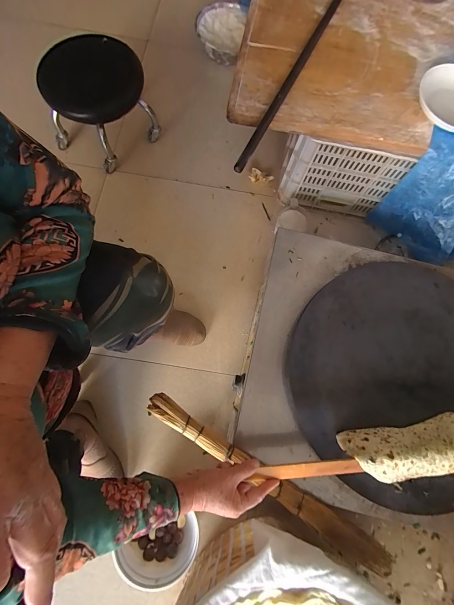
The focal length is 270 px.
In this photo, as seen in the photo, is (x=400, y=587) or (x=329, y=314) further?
(x=400, y=587)

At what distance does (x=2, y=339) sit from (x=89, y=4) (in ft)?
5.980

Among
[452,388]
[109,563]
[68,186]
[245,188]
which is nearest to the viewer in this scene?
[68,186]

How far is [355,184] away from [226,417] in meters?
0.752

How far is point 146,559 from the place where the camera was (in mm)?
618

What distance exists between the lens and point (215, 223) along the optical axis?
882 millimetres

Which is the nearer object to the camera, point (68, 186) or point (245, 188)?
point (68, 186)

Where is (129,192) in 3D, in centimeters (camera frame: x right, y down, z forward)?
(-33.0, -37.3, 90.4)

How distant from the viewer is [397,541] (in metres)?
0.690

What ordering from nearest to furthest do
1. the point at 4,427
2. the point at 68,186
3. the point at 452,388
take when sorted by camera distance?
the point at 4,427 < the point at 68,186 < the point at 452,388

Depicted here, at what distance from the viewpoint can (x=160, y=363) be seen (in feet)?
2.510

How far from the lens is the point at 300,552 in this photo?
0.436 metres

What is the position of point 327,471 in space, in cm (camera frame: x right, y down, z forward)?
(17.5, 29.6, 46.9)

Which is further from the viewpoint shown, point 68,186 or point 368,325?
point 368,325

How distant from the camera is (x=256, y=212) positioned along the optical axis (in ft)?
2.957

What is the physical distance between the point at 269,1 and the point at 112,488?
3.798 feet

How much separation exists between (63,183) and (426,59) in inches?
35.56

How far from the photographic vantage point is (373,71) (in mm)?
656

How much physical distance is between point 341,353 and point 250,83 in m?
0.672

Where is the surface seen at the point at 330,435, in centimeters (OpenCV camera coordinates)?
(21.2, 27.3, 54.8)

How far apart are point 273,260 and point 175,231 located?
0.367 meters

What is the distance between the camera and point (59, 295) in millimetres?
264

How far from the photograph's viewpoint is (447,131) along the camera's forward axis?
1.977 ft
